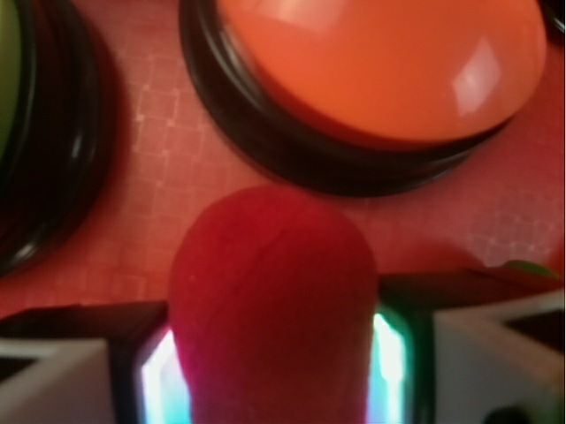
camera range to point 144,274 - 3in
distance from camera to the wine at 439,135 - No wine in view
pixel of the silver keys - Can't see any silver keys
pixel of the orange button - 381,79
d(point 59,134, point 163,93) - 1in
